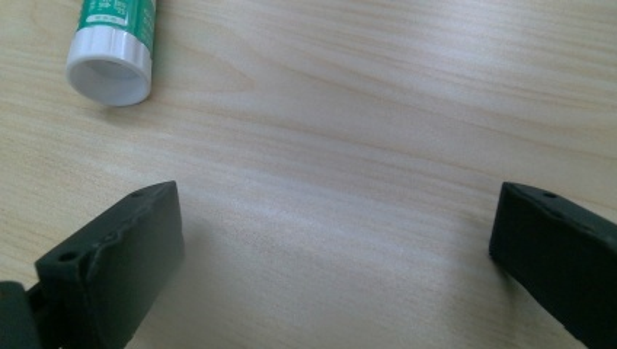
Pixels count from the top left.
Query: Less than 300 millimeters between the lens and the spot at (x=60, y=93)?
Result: Yep
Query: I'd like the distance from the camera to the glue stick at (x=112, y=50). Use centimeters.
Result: 10.2
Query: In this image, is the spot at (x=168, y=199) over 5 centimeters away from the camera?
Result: Yep
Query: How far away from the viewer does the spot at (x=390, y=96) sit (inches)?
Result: 4.9
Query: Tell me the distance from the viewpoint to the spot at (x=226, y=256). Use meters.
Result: 0.097
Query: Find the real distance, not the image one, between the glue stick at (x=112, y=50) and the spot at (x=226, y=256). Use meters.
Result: 0.077
